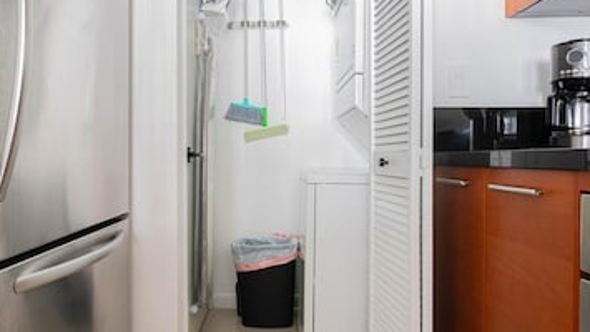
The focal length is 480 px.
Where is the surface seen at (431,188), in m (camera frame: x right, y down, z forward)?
(0.40, 0.07, 1.47)

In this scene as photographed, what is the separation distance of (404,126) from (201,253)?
4.79ft

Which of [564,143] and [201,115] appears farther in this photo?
[201,115]

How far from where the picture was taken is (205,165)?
2.72 metres

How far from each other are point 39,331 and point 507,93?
1.78m

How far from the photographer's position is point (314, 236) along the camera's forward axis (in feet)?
6.74

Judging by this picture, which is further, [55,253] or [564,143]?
[564,143]

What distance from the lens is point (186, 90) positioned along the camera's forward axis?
2020mm

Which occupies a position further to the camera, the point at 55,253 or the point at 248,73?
the point at 248,73

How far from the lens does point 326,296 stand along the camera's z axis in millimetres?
2051

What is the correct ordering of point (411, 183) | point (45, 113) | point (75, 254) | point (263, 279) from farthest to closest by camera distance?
point (263, 279) > point (411, 183) > point (75, 254) > point (45, 113)

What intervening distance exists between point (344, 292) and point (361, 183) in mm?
468

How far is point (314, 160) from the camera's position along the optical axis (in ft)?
9.40

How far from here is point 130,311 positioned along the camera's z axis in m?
1.76

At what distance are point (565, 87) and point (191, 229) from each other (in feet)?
5.82

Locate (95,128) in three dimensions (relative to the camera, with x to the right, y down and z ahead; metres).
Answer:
(-0.59, -0.11, 1.36)

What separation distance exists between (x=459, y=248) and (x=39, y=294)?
125 centimetres

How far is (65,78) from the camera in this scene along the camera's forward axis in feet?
3.82

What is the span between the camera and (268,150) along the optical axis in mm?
2860

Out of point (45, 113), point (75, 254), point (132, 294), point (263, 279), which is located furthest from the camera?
point (263, 279)

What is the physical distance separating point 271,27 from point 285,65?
24 centimetres

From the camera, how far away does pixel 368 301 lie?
2.04m

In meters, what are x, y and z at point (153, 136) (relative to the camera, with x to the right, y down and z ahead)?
(-0.54, -0.11, 1.79)
